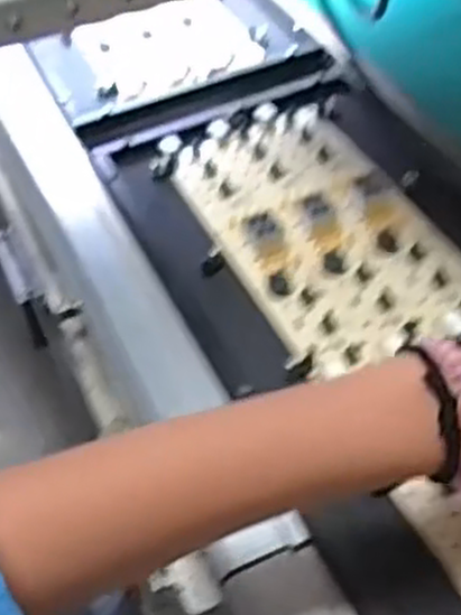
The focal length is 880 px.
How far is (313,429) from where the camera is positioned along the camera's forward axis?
0.359 meters

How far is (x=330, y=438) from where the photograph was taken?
0.358 meters

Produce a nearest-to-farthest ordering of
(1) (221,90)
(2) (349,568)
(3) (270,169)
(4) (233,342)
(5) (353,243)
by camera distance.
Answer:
1. (2) (349,568)
2. (4) (233,342)
3. (5) (353,243)
4. (3) (270,169)
5. (1) (221,90)

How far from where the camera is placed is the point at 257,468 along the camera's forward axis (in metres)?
0.351

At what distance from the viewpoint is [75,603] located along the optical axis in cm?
32.6

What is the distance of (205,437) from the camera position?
349mm

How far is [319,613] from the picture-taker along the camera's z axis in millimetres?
412

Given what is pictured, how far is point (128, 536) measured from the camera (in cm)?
33.1

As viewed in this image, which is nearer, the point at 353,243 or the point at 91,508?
the point at 91,508

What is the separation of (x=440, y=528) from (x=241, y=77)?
0.442 m

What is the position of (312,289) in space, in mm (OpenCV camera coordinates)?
(53, -11, 567)

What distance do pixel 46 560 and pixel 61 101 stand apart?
501 mm

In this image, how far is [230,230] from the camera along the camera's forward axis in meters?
0.616

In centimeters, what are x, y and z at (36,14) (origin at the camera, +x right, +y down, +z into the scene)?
(-12.9, -19.6, 59.0)

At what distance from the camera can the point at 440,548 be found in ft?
1.445

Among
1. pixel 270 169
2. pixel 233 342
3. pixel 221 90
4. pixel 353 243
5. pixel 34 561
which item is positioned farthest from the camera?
pixel 221 90

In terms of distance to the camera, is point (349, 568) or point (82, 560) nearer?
point (82, 560)

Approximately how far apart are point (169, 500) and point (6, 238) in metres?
0.525

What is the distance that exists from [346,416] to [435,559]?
12.2 cm

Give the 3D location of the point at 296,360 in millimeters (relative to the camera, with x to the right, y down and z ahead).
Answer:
(40, 32, 526)

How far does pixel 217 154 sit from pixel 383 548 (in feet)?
1.141

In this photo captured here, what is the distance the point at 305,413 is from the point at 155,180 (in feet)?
1.139

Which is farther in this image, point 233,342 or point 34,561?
point 233,342
